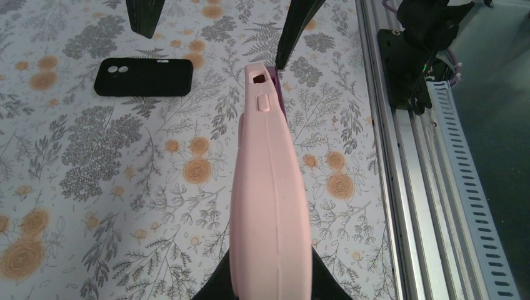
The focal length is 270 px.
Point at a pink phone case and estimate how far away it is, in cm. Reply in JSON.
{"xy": [271, 262], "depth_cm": 6.0}
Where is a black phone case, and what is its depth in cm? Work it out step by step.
Pixel: (153, 77)
Edge pixels: (96, 77), (192, 77)
Apparent size = 192 - 96 = 96 px
True size ~ 15.2 cm
Distance from the camera = focal length * true size / apparent size = 270 * 15.2 / 96 = 42.8 cm
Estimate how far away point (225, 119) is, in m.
0.425
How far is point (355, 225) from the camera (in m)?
0.359
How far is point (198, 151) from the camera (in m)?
0.394
